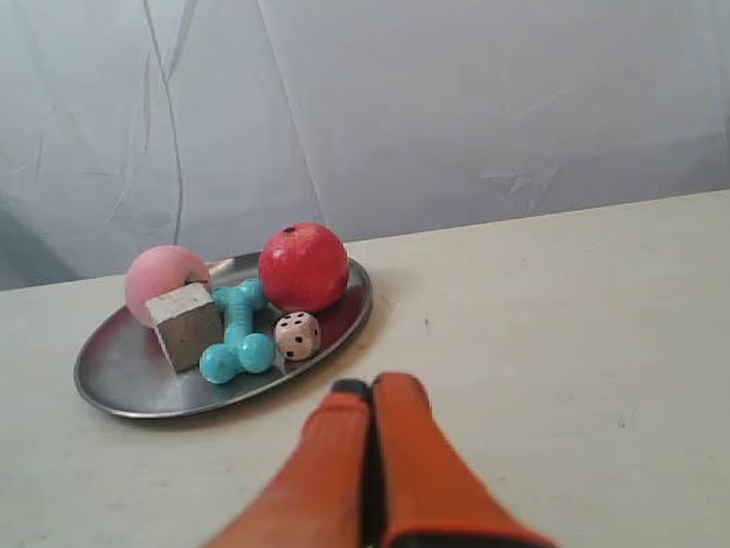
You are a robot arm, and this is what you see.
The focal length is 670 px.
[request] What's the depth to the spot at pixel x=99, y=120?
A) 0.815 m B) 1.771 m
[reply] A
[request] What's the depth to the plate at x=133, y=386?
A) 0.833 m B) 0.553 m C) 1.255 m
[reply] B
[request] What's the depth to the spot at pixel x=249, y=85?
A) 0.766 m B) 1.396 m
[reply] A
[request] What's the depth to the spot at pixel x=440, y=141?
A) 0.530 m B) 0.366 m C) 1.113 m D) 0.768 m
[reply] D
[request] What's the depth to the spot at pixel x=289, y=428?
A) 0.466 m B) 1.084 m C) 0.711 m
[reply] A
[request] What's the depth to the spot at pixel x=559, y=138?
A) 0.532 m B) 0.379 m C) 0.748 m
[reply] C
